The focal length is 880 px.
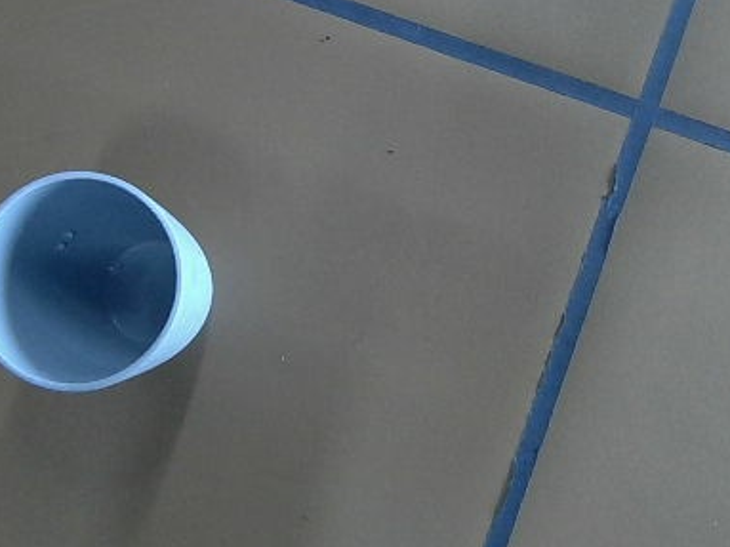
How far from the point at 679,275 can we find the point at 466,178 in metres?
0.111

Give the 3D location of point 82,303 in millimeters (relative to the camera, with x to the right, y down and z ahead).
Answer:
(-131, 14, 415)

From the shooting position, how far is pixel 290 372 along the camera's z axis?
16.52 inches

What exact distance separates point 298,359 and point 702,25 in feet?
0.833

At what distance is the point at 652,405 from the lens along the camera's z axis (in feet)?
1.350

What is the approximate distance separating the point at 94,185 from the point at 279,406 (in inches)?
5.64

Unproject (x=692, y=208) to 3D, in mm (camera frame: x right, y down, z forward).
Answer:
(156, -31, 416)

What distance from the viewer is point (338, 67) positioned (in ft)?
1.401

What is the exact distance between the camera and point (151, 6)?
433mm

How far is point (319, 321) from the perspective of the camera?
420mm

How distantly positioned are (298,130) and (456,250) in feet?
0.316

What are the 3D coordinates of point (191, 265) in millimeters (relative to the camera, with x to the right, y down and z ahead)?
(-68, -3, 350)

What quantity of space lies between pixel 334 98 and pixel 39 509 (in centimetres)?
23.9

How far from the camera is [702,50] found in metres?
0.420

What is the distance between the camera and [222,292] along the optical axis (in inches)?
16.68

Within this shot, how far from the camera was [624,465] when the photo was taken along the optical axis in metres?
0.410

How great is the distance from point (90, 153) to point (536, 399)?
24.4 cm

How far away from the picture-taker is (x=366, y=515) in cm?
41.4
